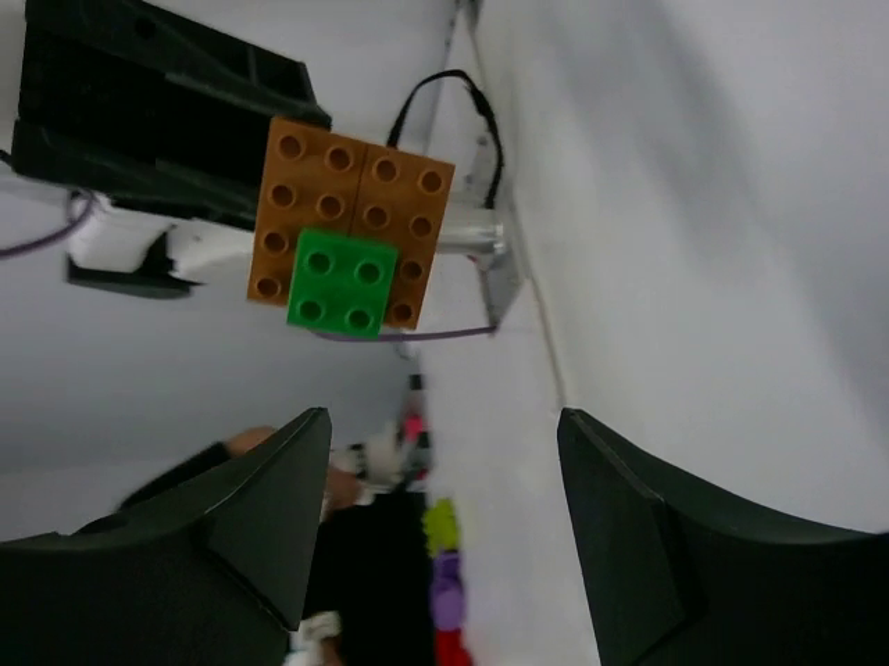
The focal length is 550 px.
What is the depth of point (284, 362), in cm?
169.6
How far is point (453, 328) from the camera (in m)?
0.728
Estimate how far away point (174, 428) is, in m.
1.962
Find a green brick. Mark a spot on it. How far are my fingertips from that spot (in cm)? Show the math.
Where the fingertips would meet: at (444, 419), depth ≈ 14.9 cm
Green brick: at (343, 274), depth ≈ 17.5 cm
Ahead = object depth − fingertip depth = 17.5 − 14.9 = 2.6 cm
Right of the fingertips ≈ -3.3 cm
Down from the fingertips ≈ -4.3 cm
Straight-line distance = √(ahead² + right² + down²) = √(2.6² + (-3.3)² + (-4.3)²) = 6.0 cm
